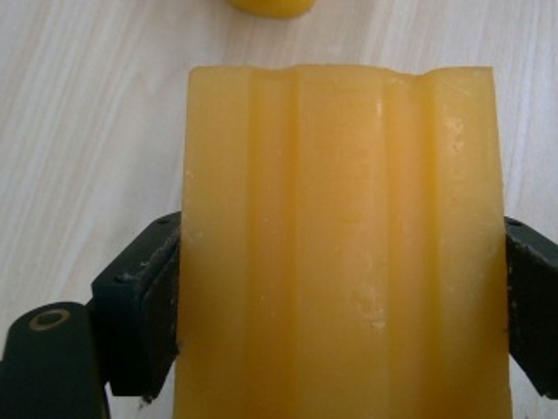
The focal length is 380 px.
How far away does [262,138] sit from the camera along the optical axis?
7.8 cm

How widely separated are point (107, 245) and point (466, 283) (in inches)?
6.16

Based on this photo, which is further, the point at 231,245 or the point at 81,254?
the point at 81,254

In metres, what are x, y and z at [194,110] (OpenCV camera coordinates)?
(-0.018, -0.021, 0.081)

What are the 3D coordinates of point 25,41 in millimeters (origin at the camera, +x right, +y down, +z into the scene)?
(-129, -86, 200)

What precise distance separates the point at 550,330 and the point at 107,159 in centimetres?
18.1

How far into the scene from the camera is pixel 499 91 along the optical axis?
158mm

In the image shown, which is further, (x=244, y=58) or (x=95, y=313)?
(x=244, y=58)

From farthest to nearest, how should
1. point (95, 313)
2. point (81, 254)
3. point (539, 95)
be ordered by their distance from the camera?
point (81, 254)
point (539, 95)
point (95, 313)

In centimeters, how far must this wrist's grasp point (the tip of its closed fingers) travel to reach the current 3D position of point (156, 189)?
9.8

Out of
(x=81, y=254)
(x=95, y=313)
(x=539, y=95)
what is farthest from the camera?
(x=81, y=254)

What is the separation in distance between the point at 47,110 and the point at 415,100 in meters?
0.18

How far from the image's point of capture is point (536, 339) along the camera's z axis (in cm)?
7.0

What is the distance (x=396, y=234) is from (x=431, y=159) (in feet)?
0.06

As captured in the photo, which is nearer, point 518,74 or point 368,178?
point 368,178

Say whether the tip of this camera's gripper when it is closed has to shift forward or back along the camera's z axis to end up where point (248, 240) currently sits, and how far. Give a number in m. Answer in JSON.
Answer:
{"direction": "back", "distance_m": 0.036}

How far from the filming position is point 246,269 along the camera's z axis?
0.251 ft

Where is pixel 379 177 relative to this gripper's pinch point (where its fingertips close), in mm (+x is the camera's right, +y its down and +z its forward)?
(4, -14, -39)

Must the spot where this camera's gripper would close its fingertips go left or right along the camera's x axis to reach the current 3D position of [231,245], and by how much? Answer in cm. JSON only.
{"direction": "left", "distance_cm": 2.6}

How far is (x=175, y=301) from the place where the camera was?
0.08 metres

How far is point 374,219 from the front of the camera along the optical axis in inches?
2.90

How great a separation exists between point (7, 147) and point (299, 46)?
0.495ft

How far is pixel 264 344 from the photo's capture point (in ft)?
0.25

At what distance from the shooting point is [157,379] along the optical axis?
0.07 meters

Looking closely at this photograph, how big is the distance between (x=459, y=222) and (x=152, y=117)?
152 mm

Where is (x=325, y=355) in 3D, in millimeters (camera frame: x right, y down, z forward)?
(9, 28, 73)

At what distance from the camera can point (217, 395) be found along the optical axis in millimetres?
76
